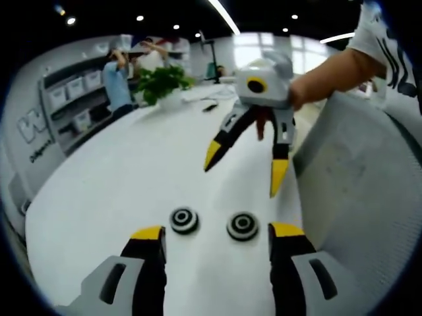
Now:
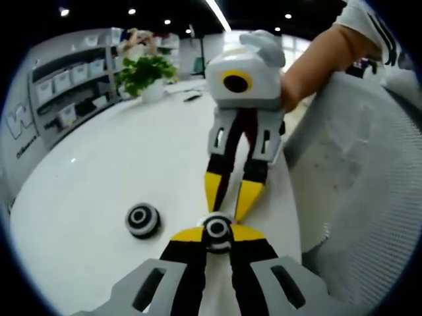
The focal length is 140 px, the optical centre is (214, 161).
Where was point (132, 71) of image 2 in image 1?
[149, 81]
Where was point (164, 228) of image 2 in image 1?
[201, 224]
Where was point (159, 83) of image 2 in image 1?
[177, 92]
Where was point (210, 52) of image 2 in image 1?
[221, 57]
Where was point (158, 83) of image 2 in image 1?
[176, 92]
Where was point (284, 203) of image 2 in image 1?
[292, 204]
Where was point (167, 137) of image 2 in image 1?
[193, 148]
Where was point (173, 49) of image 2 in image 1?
[183, 53]
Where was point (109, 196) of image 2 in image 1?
[147, 201]
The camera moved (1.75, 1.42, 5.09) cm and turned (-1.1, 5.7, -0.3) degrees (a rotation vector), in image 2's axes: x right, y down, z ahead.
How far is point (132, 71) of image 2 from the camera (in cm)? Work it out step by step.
Same point in image 1: (149, 81)
Lens distortion: too large to triangulate
Depth ≈ 51.7 cm
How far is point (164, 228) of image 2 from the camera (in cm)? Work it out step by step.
Same point in image 1: (201, 224)
Lens distortion: too large to triangulate
Depth ≈ 13.9 cm
